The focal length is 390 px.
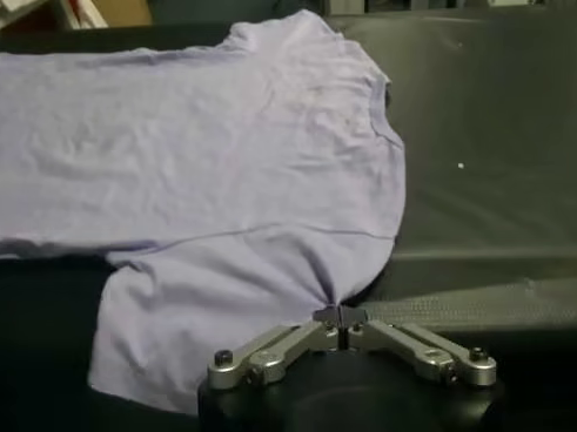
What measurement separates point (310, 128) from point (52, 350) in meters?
0.292

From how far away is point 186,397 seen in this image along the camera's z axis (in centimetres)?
23.6

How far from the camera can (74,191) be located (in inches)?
14.44

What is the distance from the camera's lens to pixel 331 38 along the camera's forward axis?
1.855 ft

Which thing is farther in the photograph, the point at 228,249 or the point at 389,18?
the point at 389,18

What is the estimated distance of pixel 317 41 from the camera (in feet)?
1.842

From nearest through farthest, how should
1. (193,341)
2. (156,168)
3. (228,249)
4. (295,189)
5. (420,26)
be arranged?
(193,341)
(228,249)
(295,189)
(156,168)
(420,26)

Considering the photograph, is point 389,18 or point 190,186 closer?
point 190,186

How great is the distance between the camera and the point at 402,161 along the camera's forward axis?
34.8 centimetres

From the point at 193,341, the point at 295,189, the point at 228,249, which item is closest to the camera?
the point at 193,341

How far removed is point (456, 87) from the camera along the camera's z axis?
43.9 centimetres

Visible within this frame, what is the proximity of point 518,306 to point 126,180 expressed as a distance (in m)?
0.342

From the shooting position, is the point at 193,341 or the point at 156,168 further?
the point at 156,168

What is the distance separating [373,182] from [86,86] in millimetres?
417

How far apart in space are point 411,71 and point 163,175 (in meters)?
0.327

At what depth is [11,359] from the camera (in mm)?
262

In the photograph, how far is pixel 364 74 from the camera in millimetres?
480

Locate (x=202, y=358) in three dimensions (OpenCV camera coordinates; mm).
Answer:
(-52, 86, 237)

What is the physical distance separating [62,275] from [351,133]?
0.282 metres

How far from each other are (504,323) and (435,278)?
0.051m

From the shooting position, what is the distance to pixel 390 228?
0.961 feet

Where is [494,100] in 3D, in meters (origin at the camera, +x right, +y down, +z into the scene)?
(0.229, -0.129, 0.413)

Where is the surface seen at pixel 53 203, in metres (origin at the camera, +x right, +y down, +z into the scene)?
(-0.207, -0.011, 0.358)
